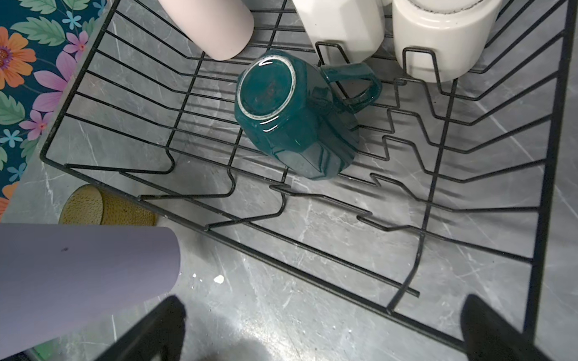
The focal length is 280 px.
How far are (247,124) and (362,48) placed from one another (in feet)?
0.491

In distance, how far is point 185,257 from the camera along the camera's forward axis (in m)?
0.374

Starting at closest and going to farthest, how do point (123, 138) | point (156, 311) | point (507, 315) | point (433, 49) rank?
point (156, 311), point (433, 49), point (507, 315), point (123, 138)

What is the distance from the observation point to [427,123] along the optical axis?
0.272 meters

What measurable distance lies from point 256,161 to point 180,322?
254 millimetres

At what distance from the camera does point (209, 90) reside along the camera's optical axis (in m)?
0.409

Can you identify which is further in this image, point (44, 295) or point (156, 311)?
point (44, 295)

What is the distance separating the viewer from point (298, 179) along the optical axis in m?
0.325

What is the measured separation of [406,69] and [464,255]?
0.165m

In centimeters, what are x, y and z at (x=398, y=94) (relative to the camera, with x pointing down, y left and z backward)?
(-8.8, -12.0, -28.8)

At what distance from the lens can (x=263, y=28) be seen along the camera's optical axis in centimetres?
37.0

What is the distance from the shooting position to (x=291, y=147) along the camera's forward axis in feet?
0.683

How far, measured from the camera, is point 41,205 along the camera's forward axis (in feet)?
1.719

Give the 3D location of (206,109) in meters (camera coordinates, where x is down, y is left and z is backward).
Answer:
(-0.097, 0.116, -0.405)

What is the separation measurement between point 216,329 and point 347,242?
0.175 metres

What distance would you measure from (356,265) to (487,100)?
20.0cm

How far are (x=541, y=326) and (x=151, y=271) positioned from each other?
0.332 meters

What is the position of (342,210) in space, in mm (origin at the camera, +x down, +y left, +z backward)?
(28, -58, -298)

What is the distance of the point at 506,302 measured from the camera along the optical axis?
22.7 cm

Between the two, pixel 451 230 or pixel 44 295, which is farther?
pixel 451 230

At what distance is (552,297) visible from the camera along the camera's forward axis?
0.705 ft

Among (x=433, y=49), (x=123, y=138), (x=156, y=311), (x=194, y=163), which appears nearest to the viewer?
(x=156, y=311)

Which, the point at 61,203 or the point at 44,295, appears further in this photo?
the point at 61,203
